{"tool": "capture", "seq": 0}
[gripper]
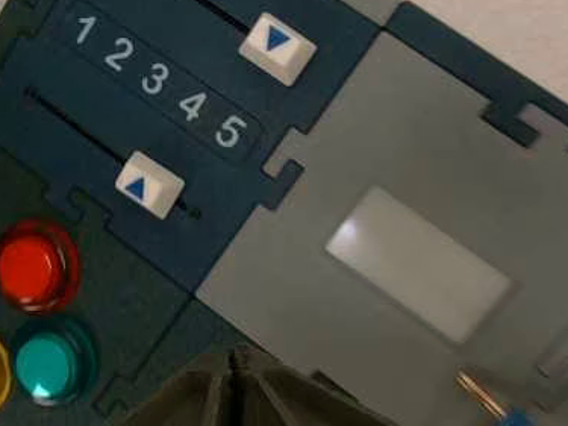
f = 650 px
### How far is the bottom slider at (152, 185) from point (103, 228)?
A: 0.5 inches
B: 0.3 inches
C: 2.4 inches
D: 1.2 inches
D

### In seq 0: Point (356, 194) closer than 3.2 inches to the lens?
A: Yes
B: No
B

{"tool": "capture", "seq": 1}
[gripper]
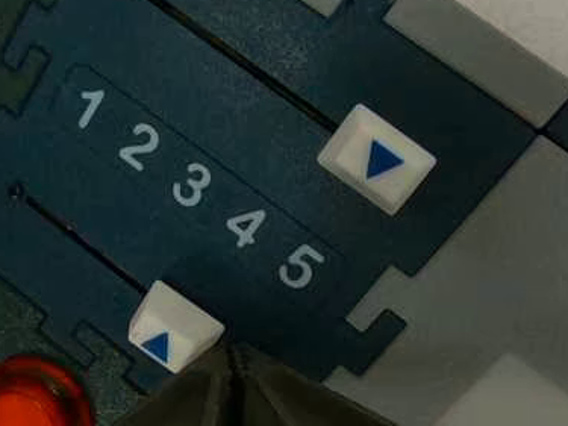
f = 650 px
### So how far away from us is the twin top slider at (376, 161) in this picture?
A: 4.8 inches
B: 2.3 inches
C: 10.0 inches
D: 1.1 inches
A

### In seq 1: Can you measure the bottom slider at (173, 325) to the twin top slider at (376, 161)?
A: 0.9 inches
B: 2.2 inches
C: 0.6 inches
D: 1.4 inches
B

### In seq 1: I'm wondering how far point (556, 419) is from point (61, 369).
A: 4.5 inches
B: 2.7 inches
A

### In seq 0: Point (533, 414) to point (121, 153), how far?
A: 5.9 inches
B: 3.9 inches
A

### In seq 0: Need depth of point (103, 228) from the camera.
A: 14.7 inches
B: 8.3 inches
B

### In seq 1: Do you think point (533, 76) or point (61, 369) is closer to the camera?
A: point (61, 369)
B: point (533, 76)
B

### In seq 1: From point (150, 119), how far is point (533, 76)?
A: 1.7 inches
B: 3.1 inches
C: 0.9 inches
B

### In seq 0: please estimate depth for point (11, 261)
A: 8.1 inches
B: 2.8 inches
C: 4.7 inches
A

